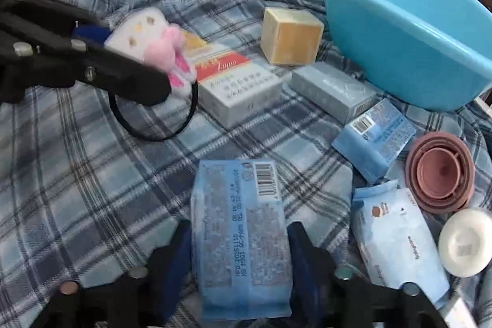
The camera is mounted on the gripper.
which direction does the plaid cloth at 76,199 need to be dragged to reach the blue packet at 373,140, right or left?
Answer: Right
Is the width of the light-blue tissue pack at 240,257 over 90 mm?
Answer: No
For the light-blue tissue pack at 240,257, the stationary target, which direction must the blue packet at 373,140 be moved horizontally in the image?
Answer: Left
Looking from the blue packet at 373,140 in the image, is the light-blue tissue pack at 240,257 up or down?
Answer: Down
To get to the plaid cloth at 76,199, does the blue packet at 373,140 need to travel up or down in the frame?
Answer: Down
